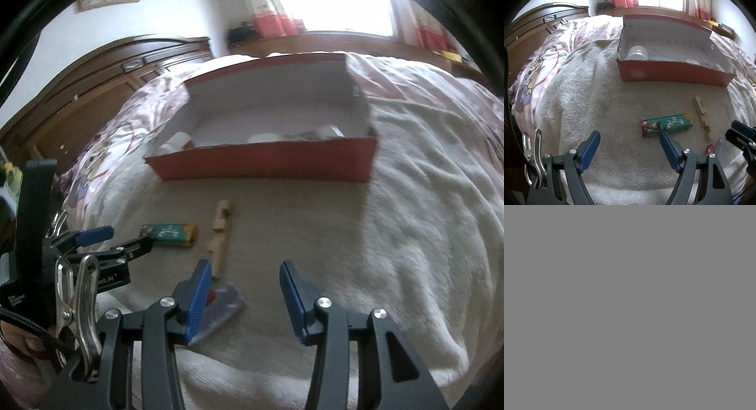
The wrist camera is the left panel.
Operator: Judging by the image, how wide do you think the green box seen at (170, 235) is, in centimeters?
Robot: 2.3 centimeters.
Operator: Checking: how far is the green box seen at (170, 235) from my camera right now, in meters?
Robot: 0.189 meters.
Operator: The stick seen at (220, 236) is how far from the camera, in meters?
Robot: 0.176 meters.
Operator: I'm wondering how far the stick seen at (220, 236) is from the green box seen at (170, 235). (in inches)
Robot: 2.2 inches.
